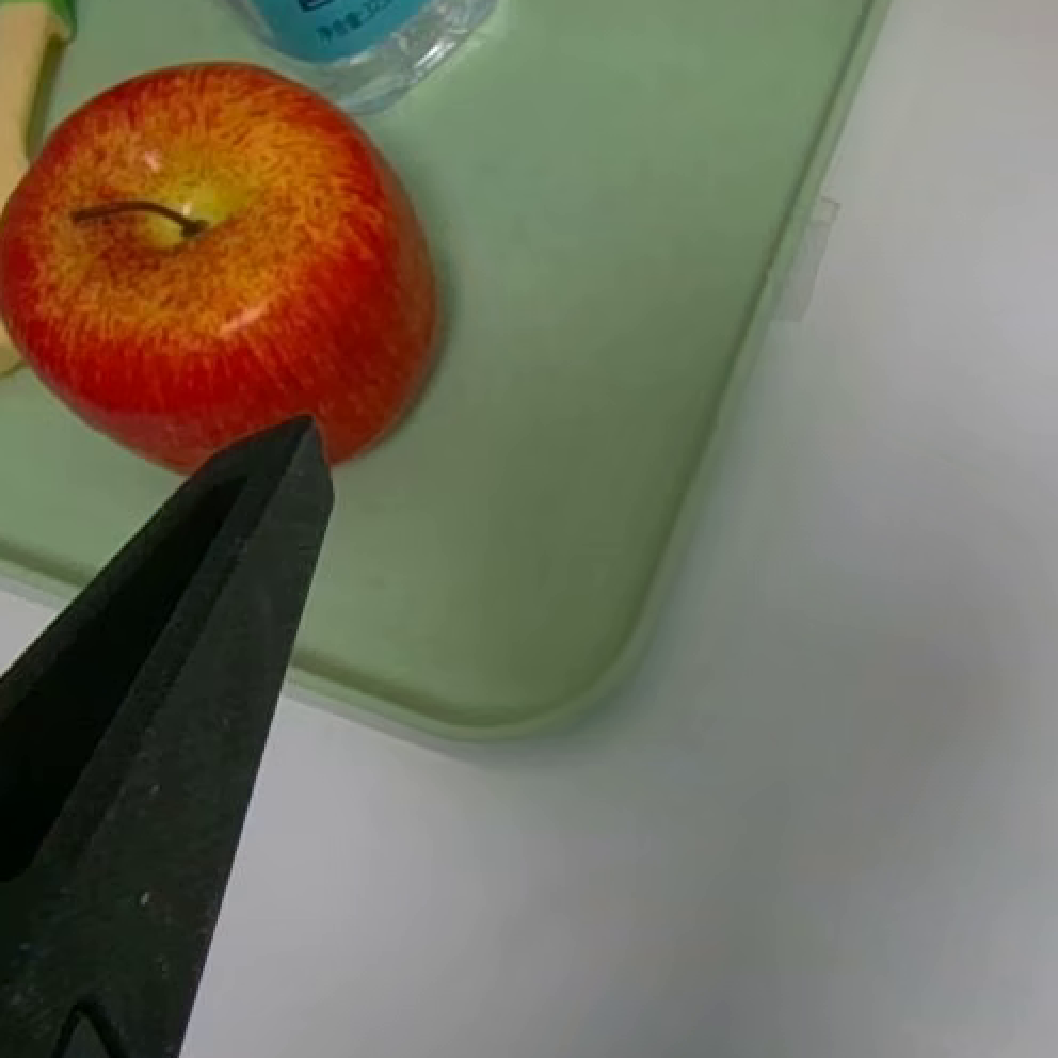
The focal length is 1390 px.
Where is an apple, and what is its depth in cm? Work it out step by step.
Location: (218, 299)
Edges: (117, 439), (337, 109)
Size in the image = sqrt((337 - 117)**2 + (439 - 109)**2) = 397 px
Real size ~ 7.3 cm
Depth = focal length * real size / size in the image = 1390 * 7.3 / 397 = 25.6 cm
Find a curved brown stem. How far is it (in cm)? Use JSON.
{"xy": [122, 207], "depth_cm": 24.2}
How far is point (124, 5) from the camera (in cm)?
34.8
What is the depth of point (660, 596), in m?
0.285
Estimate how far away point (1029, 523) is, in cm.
28.5
